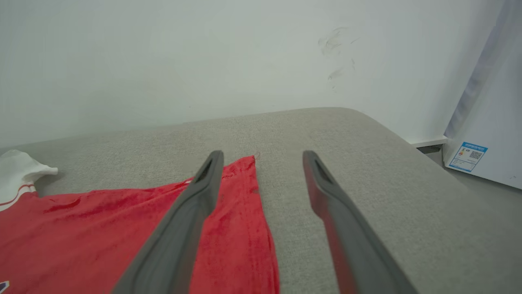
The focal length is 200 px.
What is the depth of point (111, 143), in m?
0.35
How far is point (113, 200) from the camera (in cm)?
21.0
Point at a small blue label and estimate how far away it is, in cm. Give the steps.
Pixel: (467, 156)
Opposite edges: (458, 170), (476, 144)
Apparent size = √((476 − 458)² + (170 − 144)²) = 32 px
Actual size ≈ 10.5 cm
Distance = focal length × actual size ÷ apparent size = 200 × 10.5 ÷ 32 = 65.6 cm
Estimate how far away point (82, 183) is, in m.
0.26
